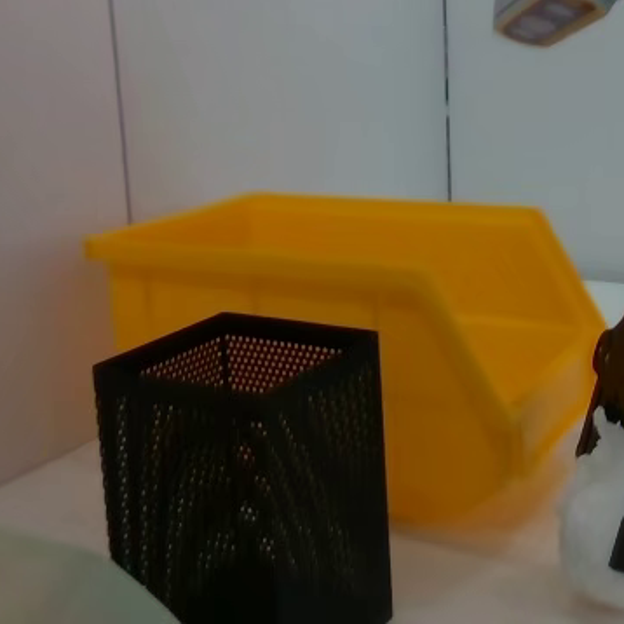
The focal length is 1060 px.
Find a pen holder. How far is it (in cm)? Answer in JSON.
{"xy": [241, 485], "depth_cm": 32.8}
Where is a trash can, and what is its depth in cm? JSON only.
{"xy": [349, 309], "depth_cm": 44.9}
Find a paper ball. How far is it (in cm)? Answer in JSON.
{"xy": [596, 546], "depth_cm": 37.1}
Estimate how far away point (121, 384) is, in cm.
34.6
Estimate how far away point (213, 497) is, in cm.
33.4
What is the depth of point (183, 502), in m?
0.34
